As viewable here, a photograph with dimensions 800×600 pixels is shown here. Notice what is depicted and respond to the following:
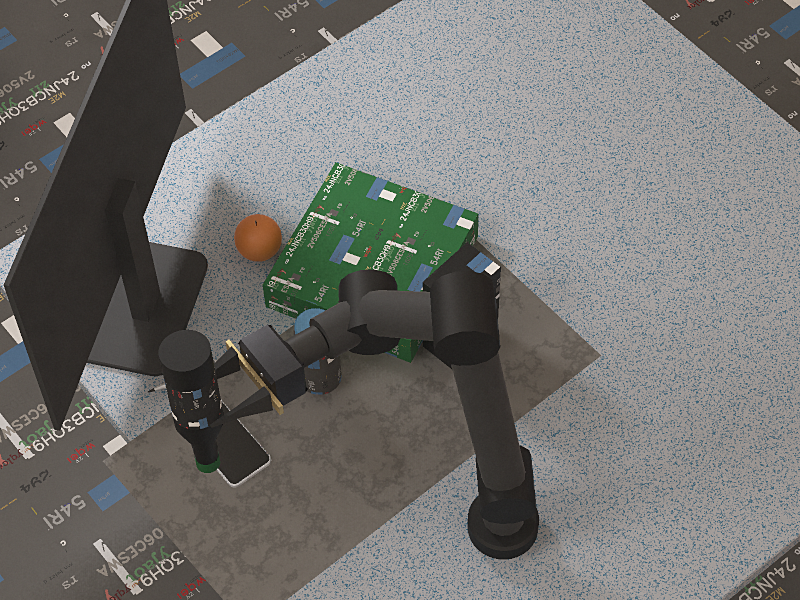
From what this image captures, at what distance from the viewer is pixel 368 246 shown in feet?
8.845

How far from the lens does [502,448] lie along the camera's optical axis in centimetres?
226.6

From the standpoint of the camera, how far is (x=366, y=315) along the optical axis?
7.297ft

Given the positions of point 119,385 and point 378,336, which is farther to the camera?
point 119,385

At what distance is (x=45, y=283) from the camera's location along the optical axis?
229.6 cm

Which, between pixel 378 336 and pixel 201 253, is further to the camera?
pixel 201 253

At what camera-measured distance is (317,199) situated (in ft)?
9.002

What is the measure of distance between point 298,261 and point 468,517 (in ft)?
1.531

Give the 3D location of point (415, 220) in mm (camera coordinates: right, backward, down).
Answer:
(23, -2720, -117)

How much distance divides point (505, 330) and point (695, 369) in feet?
0.913

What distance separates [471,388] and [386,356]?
535 mm

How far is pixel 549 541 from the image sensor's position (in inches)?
98.46

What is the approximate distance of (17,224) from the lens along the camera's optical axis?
3658 millimetres

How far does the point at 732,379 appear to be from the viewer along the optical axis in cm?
263.5

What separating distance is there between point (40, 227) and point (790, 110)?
2.003 m

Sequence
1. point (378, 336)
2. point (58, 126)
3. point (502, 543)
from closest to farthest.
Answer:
1. point (378, 336)
2. point (502, 543)
3. point (58, 126)

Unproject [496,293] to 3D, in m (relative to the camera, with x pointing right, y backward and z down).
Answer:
(0.135, -2.588, -0.009)
